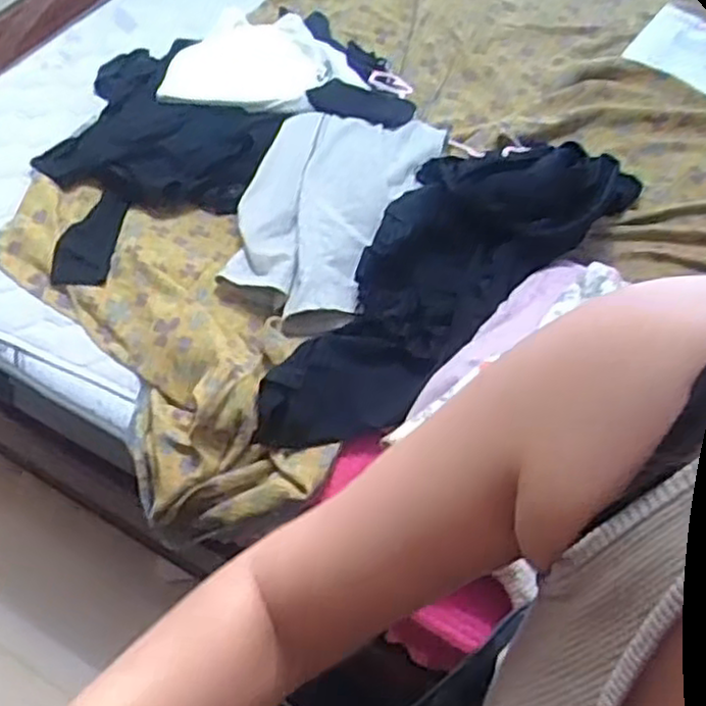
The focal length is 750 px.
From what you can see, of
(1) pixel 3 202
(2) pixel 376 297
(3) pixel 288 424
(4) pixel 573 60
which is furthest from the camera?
(4) pixel 573 60

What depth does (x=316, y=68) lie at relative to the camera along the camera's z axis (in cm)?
151.1

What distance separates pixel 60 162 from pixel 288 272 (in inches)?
19.10

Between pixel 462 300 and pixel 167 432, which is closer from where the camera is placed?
pixel 167 432

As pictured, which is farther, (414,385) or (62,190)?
(62,190)

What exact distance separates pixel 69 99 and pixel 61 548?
38.32 inches

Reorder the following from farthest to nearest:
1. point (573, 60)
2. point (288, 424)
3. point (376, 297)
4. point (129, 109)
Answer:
point (573, 60) > point (129, 109) > point (376, 297) > point (288, 424)

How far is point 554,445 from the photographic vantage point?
0.30 meters

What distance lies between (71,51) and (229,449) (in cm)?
93.6

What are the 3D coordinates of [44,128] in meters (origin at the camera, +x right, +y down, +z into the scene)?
(-0.574, -0.418, 1.397)

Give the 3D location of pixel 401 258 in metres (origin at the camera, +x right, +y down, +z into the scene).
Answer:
(0.073, -0.142, 1.133)

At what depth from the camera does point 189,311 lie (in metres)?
1.09

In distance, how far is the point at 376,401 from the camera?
103.8 cm

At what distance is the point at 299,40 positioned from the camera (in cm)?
151.1

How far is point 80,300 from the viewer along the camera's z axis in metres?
1.16

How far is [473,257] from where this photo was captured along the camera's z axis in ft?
3.82

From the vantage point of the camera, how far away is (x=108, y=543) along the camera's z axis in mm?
1723

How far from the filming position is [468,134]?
4.861 ft

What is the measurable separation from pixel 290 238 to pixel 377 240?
0.480ft

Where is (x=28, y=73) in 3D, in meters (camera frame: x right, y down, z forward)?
(-0.622, -0.534, 1.438)

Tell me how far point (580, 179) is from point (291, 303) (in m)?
0.54

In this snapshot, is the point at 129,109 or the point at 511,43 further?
the point at 511,43

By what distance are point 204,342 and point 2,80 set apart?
2.589ft
